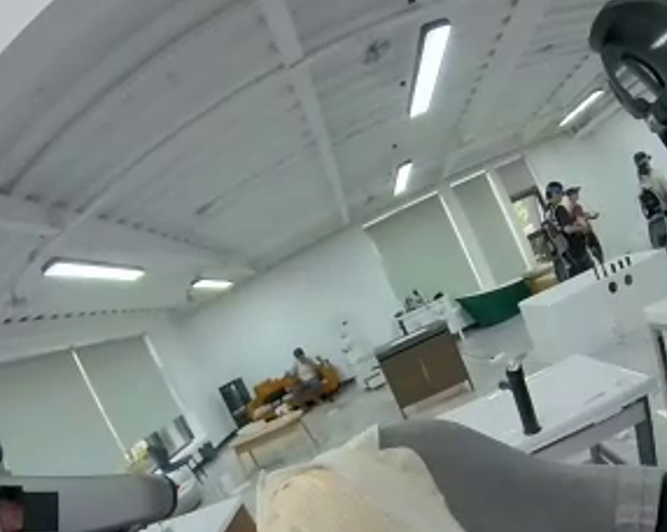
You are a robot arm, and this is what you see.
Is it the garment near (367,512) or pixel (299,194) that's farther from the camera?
pixel (299,194)
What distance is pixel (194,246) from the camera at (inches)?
167.6in
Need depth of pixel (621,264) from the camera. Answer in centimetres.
284.4cm
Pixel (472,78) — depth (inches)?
139.8in
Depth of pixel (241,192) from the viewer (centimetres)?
371.3cm
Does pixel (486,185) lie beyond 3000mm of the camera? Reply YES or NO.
YES
